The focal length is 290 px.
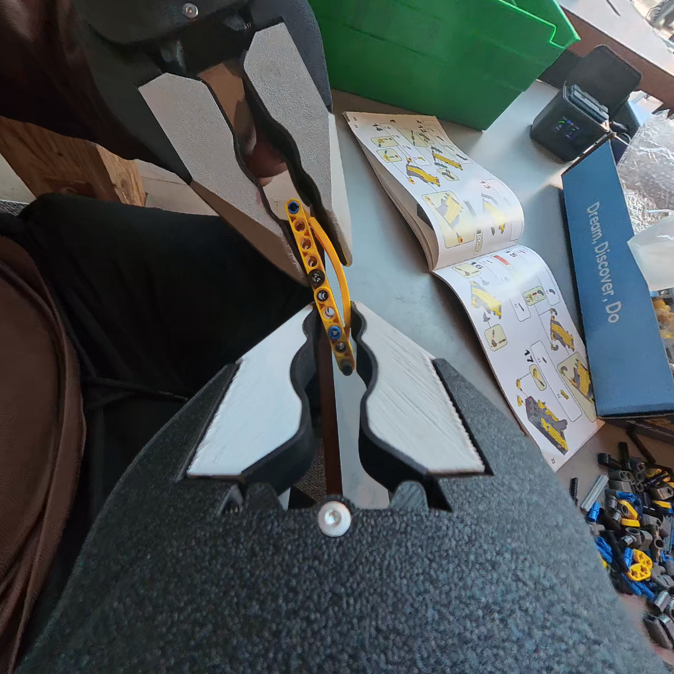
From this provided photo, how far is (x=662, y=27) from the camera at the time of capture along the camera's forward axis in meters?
2.995

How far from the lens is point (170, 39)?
0.375 ft

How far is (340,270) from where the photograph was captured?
0.127 meters

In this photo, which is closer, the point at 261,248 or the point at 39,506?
the point at 261,248

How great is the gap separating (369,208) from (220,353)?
20.3cm

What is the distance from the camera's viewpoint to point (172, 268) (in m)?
0.290

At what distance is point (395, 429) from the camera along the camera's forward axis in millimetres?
73

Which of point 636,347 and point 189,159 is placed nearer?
point 189,159

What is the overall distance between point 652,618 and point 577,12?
0.727 m

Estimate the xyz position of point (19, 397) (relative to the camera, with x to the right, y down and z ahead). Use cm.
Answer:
(-17.9, 3.4, 16.2)

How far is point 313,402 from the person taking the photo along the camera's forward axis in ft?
0.693

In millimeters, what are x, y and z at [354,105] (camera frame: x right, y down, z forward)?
(18, -241, 297)

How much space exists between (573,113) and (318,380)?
46.8 cm

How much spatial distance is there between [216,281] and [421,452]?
0.965ft

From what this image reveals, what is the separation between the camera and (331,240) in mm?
132

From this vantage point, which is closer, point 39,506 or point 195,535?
point 195,535

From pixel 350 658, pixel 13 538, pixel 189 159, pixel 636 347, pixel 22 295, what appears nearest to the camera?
pixel 350 658

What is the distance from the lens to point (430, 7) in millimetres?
236

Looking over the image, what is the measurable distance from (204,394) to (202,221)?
0.324 meters

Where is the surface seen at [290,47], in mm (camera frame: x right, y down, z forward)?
(-20, -121, 119)

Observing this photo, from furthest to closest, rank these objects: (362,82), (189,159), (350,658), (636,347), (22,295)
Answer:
(362,82), (636,347), (22,295), (189,159), (350,658)

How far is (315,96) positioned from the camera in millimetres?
121

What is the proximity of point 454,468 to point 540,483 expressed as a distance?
0.018 meters
